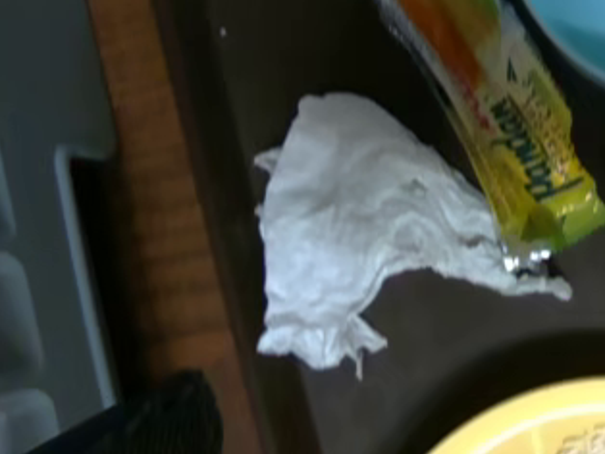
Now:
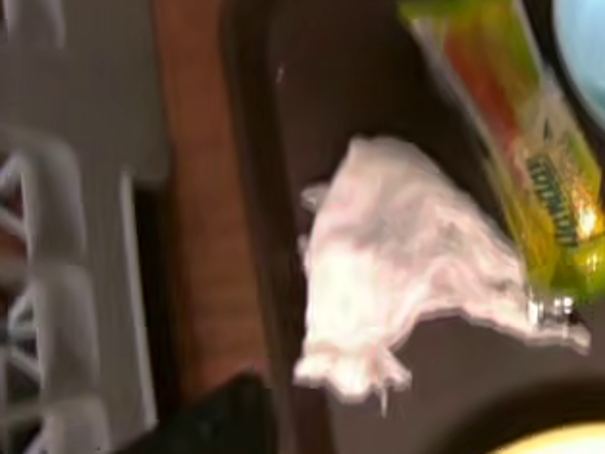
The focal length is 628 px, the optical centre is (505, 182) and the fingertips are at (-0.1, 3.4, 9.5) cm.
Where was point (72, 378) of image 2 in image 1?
[5, 371]
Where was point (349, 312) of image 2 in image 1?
[311, 281]
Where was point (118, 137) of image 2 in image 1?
[49, 113]
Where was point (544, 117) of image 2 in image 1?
[506, 58]
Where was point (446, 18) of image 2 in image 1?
out of view
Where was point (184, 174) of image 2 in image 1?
[130, 148]
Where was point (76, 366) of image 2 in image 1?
[15, 357]
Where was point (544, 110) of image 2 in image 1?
[506, 50]
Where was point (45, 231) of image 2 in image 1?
out of view
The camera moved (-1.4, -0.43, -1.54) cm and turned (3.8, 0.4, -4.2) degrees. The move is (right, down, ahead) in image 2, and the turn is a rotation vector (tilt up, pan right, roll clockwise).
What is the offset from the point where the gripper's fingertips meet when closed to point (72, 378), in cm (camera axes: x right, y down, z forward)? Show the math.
In image 1: (5, 371)
Lens distortion: small
Without the rotation = (5, 371) rotated by (-3.8, -0.4, 4.2) degrees = (-27, 380)
Disparity in x = -27 − 72 = -99 px
Pixels from centre = -27 − 505 = -532 px
Depth = (focal length × move right − pixels from centre × move ahead) / disparity = (628 × (-1.4) − (-532) × (-1.54)) / (-99) = (-879.2 − 819.28) / (-99) = -1698.48 / (-99) = 17.2 cm
Right of the camera ≈ -12.1 cm
Down from the camera ≈ 5.4 cm
From the fingertips = (right, down, depth) − fingertips = (-12.1, 5.4, 17.2) − (-0.1, 3.4, 9.5) = (-12.0, 2.0, 7.7) cm
Between the fingers? no
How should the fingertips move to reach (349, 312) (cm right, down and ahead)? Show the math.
In image 1: (311, 281)
Lens distortion: small
Without the rotation = (311, 281) rotated by (-3.8, -0.4, 4.2) degrees = (295, 309)
Disparity in x = 295 − 349 = -54 px
Pixels from centre = 295 − 505 = -210 px
Depth = (focal length × move right − pixels from centre × move ahead) / disparity = (628 × (-1.4) − (-210) × (-1.54)) / (-54) = (-879.2 − 323.4) / (-54) = -1202.6 / (-54) = 22.3 cm
Right of the camera = (x − centre x) × depth / focal length = (349 − 505) × 22.3 / 628 = -5.5 cm
Down from the camera = (y − centre y) × depth / focal length = (312 − 182) × 22.3 / 628 = 4.6 cm
From the fingertips = (right, down, depth) − fingertips = (-5.5, 4.6, 22.3) − (-0.1, 3.4, 9.5) = (-5.4, 1.2, 12.8) cm
Between the fingers? no
